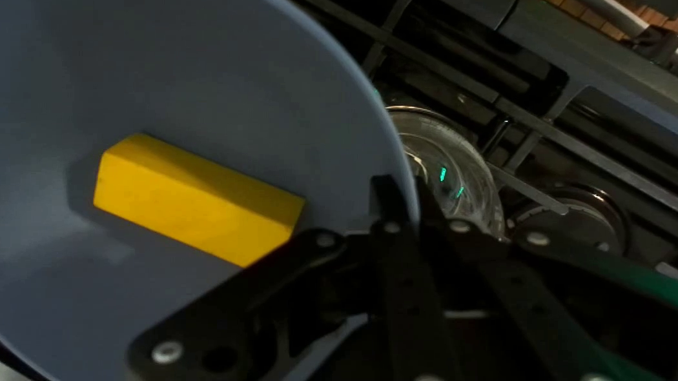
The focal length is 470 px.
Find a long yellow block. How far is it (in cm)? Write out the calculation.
Location: (197, 200)
Edges: (178, 240), (211, 161)
Span in the image = √((211 - 178)² + (240 - 161)²) = 86 px
Real span ≈ 3.9 cm
Depth = focal length × real span / span in the image = 470 × 3.9 / 86 = 21.3 cm
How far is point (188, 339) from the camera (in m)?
0.088
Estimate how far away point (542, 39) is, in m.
0.358
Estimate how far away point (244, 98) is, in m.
0.208
